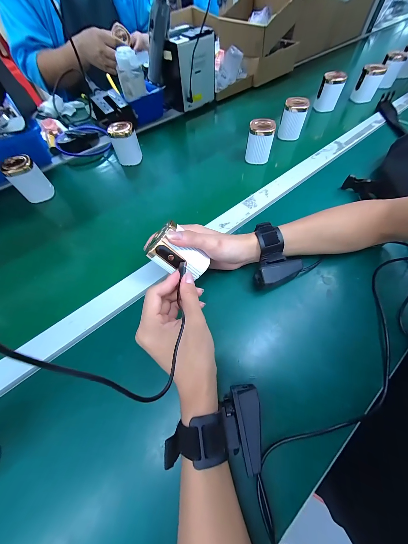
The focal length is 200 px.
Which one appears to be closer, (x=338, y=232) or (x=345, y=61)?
(x=338, y=232)

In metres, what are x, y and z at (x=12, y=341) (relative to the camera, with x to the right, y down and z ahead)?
(-0.377, 0.137, 0.390)

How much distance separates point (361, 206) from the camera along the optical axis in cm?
29.8

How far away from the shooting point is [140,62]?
469 millimetres

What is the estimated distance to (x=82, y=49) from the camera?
630mm

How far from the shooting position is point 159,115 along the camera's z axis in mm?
575

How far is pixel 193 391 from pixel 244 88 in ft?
2.828

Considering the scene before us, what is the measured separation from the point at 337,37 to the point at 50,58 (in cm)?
107.2

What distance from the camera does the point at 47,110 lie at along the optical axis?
0.599 metres

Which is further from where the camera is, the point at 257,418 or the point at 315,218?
the point at 315,218

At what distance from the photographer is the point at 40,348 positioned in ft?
0.897

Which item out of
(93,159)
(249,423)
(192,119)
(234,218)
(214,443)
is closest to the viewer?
(214,443)

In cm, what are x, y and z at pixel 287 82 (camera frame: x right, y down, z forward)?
(30.1, -68.2, 71.2)

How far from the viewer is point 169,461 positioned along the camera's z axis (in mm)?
175

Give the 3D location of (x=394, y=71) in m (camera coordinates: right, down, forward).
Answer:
(0.577, -0.608, 0.598)

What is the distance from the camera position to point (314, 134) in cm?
63.1

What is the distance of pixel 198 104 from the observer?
1.964 ft

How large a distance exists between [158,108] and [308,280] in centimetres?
61.3

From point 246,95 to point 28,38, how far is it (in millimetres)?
751

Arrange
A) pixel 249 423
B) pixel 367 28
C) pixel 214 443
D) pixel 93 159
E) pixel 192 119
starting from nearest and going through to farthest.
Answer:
1. pixel 214 443
2. pixel 249 423
3. pixel 93 159
4. pixel 192 119
5. pixel 367 28

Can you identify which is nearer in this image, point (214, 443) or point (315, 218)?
point (214, 443)

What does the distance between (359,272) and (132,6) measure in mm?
1175

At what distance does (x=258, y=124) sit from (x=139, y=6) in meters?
0.832
